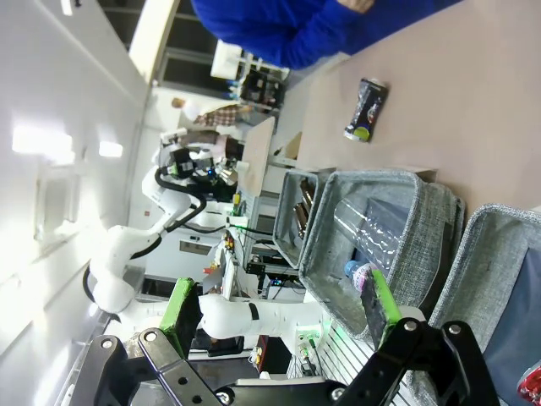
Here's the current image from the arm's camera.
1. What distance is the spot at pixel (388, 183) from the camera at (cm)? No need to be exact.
~49cm
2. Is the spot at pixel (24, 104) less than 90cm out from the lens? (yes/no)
No
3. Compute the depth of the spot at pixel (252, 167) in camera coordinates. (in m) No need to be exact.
~2.37m
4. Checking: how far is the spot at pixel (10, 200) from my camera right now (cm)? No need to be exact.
~165cm
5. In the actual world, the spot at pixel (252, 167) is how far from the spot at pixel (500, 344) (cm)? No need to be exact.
~221cm
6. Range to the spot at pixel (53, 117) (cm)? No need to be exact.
~214cm
